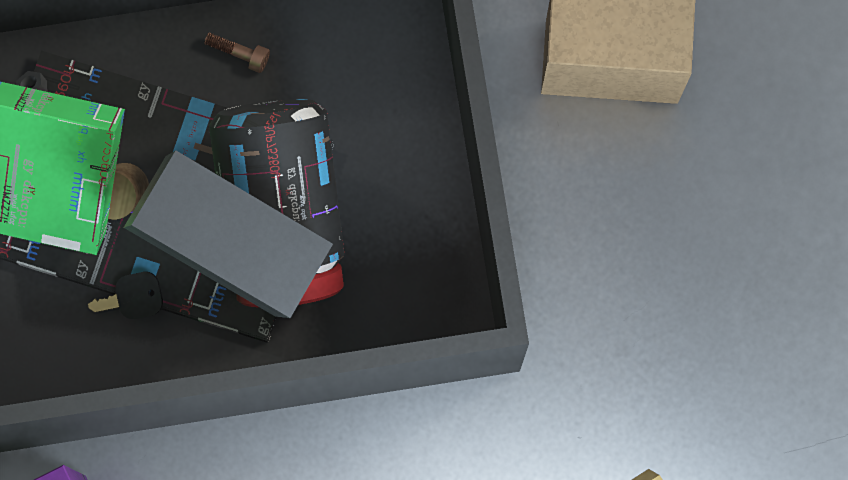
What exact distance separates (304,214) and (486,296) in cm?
13.6

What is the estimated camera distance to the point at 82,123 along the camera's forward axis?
1196mm

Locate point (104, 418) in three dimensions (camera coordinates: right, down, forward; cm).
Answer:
(-17.4, 9.7, 119.0)

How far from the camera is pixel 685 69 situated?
123.6cm

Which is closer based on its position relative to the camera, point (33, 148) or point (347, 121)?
point (33, 148)

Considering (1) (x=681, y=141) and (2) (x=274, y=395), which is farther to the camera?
(1) (x=681, y=141)

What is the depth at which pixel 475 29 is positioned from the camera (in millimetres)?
1190

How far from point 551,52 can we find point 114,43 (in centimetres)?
26.8

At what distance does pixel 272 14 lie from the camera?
4.310 feet

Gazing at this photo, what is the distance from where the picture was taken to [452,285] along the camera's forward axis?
4.210 ft

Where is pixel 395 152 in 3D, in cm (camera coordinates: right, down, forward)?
(-1.7, -5.2, 129.8)

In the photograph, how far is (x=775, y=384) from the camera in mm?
1275

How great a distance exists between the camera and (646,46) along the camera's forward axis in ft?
4.063

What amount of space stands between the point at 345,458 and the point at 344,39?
0.251 m

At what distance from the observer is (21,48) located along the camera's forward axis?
4.298 ft

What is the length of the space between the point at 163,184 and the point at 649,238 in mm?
310
